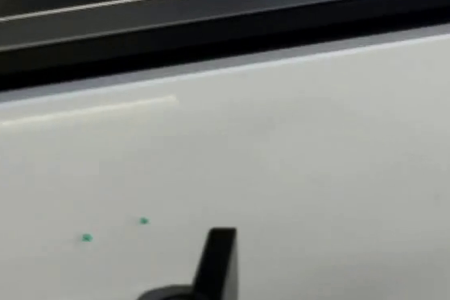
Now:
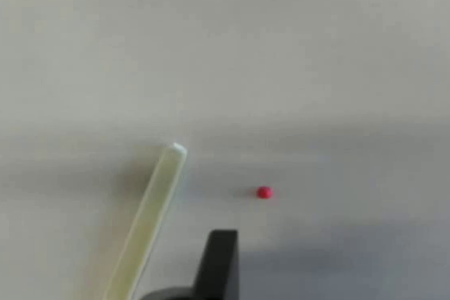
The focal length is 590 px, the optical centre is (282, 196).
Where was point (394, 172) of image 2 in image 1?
out of view
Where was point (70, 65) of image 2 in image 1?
out of view
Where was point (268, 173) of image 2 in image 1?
out of view
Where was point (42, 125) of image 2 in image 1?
out of view
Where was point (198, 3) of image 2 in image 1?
out of view
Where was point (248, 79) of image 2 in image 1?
out of view
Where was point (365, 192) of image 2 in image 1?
out of view
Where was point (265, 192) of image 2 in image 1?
out of view
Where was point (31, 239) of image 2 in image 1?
out of view
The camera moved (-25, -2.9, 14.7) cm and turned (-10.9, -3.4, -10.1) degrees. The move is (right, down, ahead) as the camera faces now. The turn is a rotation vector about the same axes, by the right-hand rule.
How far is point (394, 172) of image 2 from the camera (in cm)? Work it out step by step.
Match in image 1: out of view, so can't triangulate
Depth ≈ 21.6 cm
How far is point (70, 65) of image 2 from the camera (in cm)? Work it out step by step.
Match in image 1: out of view, so can't triangulate
Depth ≈ 19.7 cm
